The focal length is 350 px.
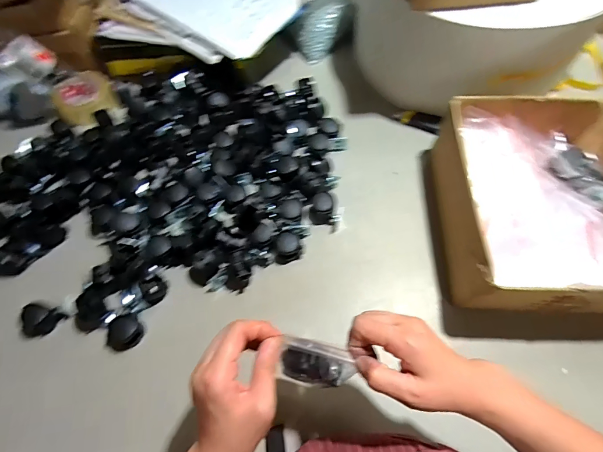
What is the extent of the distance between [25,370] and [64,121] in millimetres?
492

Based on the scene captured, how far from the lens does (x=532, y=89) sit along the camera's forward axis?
67.5cm

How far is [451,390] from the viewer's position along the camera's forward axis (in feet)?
1.02

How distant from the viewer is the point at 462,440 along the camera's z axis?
46.4 cm

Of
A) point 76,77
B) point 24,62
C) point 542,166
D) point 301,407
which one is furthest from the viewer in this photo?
point 76,77

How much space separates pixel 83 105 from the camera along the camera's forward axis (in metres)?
0.73

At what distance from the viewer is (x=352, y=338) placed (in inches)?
13.48

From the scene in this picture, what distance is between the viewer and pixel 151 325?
54.3cm

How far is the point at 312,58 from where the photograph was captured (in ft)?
2.70

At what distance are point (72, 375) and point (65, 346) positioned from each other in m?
0.04

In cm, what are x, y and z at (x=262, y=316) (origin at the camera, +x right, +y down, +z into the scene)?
(-6.3, 14.5, 56.7)

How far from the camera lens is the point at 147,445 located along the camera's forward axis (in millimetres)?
481

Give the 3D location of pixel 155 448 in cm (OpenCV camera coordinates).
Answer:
(-19.7, 30.1, 47.7)

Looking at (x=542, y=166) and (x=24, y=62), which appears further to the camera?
(x=24, y=62)

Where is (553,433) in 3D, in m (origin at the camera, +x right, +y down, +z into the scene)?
(0.220, 0.181, 0.307)

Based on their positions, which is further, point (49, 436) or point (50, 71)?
point (50, 71)

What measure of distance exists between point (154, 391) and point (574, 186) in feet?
2.27

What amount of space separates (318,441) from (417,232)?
1.186ft

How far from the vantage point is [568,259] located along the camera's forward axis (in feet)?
1.66

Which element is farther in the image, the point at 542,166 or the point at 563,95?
the point at 563,95

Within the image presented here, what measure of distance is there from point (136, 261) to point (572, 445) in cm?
57.5

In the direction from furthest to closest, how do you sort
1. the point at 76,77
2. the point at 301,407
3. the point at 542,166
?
the point at 76,77, the point at 542,166, the point at 301,407

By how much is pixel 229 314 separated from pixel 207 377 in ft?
0.86
